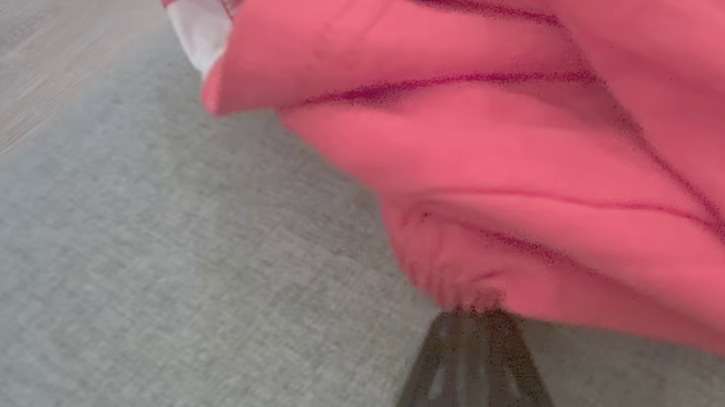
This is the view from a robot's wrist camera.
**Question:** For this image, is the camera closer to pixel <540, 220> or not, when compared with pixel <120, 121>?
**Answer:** Yes

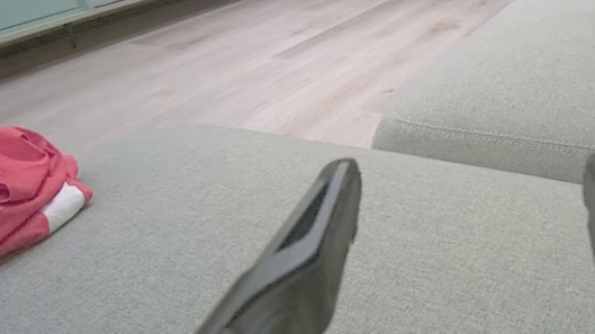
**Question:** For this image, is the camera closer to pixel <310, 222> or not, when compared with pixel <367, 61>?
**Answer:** Yes

